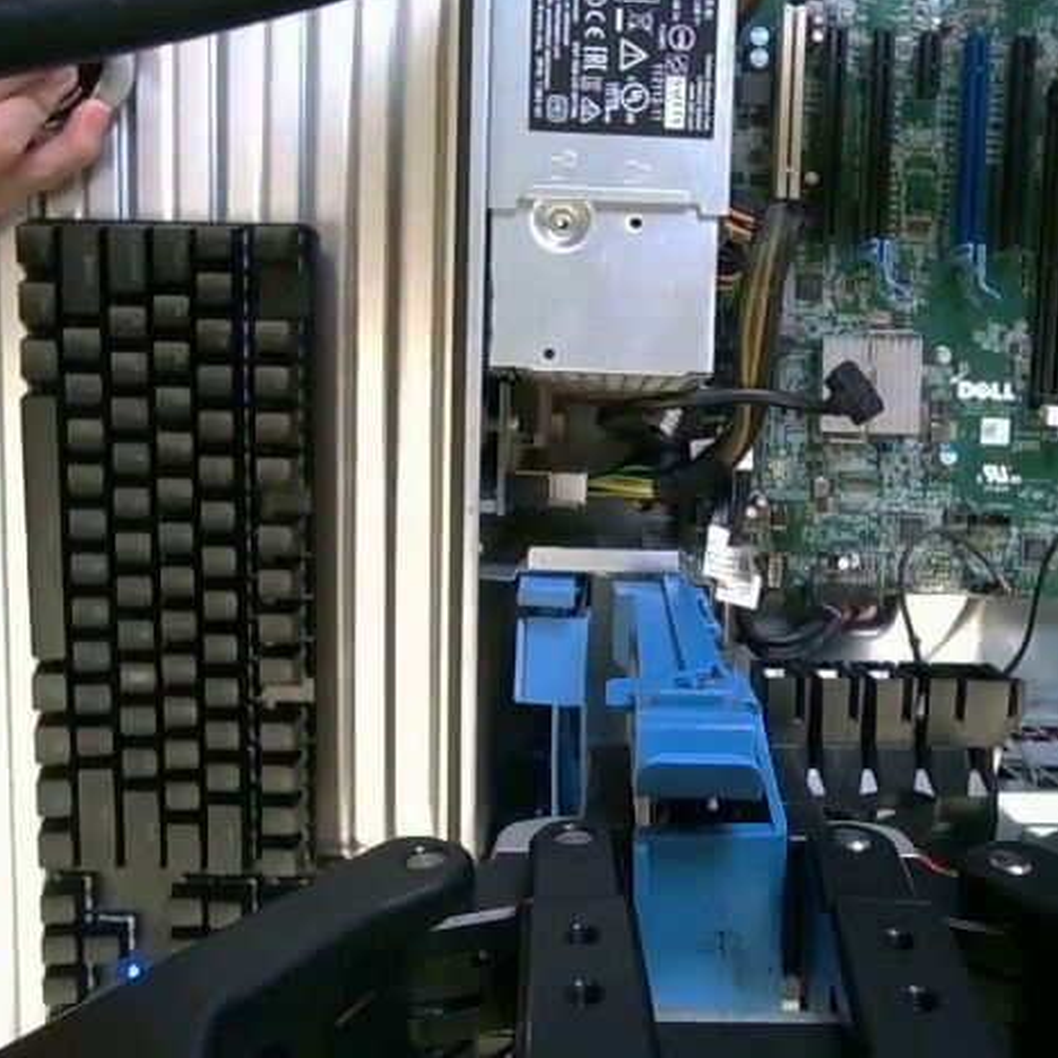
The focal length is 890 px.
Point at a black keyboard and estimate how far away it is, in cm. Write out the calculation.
Pixel: (168, 333)
Endpoints: (32, 616), (313, 616)
Size in pixels = 313 - 32 = 281 px
Physical size ≈ 12.1 cm
Distance = focal length * physical size / size in pixels = 890 * 12.1 / 281 = 38.3 cm
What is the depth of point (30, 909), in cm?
42.5
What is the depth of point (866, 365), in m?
0.391
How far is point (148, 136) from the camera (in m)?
0.397
